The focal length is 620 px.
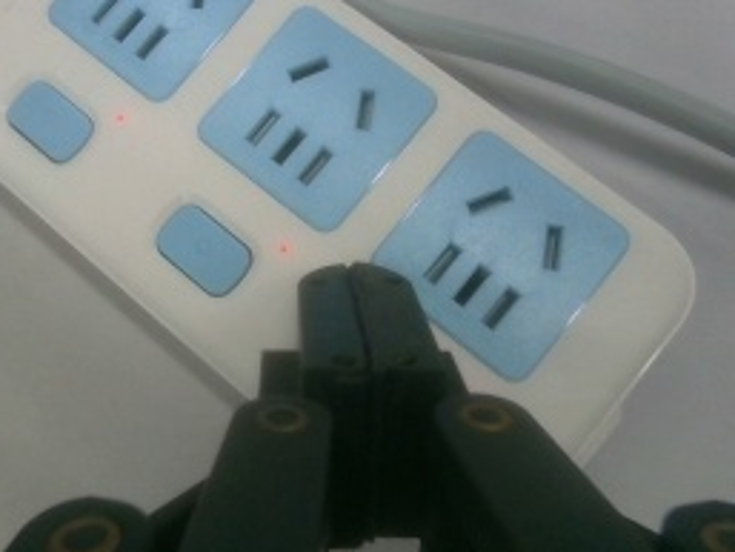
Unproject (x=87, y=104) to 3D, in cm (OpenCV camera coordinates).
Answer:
(-5.6, -3.4, 11.7)

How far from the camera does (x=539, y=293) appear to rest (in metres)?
0.113

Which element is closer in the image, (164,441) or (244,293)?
(244,293)

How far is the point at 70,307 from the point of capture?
0.459ft

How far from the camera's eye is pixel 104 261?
0.371ft

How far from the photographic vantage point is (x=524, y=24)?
0.502 ft

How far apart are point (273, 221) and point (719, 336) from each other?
99 mm

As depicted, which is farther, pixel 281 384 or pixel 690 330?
pixel 690 330

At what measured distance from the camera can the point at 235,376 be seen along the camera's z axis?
11.0 centimetres

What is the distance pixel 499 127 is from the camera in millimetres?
118

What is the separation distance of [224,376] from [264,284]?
0.018 meters

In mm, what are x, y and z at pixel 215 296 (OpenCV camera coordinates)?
(-28, 4, 112)

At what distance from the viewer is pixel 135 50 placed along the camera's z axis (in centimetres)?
11.9

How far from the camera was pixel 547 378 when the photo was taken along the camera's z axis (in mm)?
111

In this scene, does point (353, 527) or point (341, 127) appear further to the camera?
point (341, 127)

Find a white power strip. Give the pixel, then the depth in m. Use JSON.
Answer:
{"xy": [304, 118], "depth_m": 0.117}

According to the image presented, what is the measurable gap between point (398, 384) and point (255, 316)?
0.140 feet

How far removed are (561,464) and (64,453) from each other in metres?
0.115
